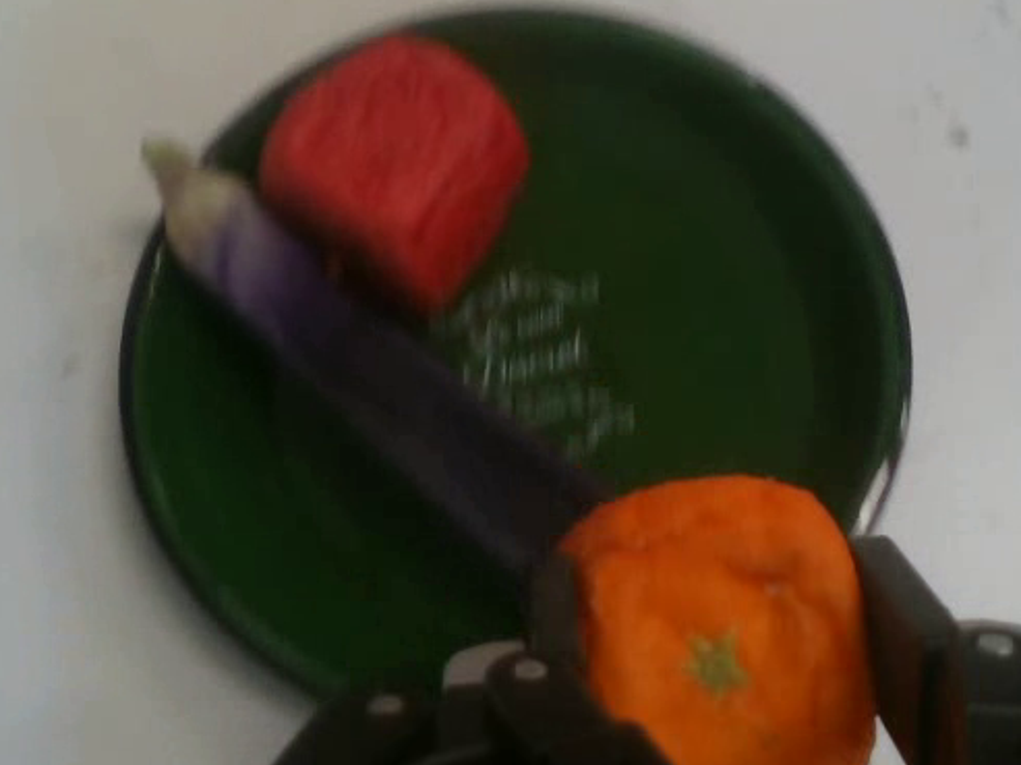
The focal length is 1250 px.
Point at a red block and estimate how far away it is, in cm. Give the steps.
Location: (396, 154)
Edge pixels: (304, 85), (500, 228)
Size in pixels = sqrt((500 - 304)**2 + (228 - 85)**2) = 243 px
Real size ~ 6.7 cm
Depth = focal length * real size / size in pixels = 1250 * 6.7 / 243 = 34.5 cm
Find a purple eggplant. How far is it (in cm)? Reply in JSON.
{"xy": [504, 486], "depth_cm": 33.2}
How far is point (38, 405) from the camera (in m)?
0.39
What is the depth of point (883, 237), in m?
0.35
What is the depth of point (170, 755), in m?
0.36
